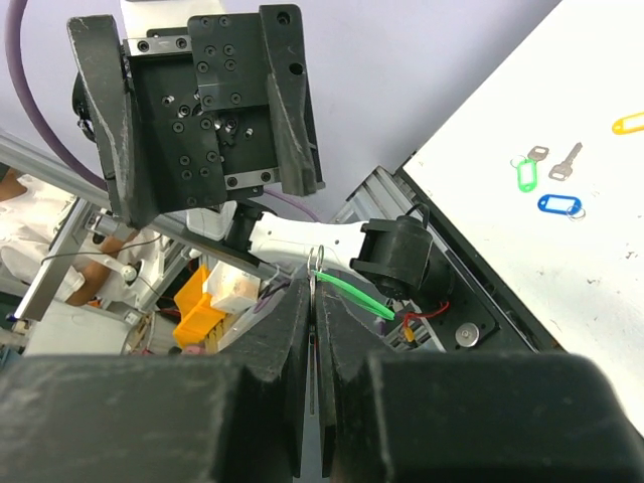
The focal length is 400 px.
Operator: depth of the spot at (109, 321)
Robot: 258.6 cm
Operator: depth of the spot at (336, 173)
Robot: 73.4 cm
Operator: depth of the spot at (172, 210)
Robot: 21.9 cm
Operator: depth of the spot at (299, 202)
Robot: 74.8 cm
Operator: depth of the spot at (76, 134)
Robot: 56.6 cm
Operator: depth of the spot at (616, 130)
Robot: 45.1 cm
